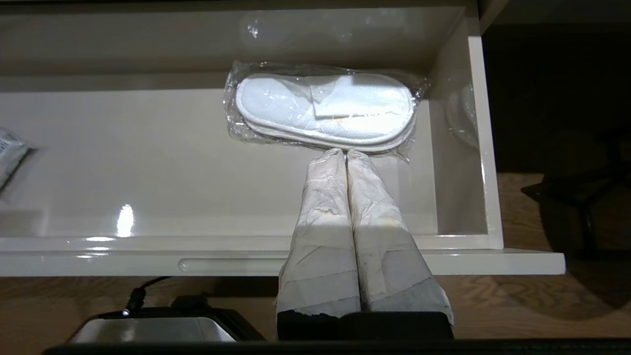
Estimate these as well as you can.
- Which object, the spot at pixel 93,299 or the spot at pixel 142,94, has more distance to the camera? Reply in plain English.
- I think the spot at pixel 93,299.
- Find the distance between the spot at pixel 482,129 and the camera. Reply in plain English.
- Roughly 35.5cm.
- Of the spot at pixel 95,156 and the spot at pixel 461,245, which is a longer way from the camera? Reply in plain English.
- That's the spot at pixel 95,156.
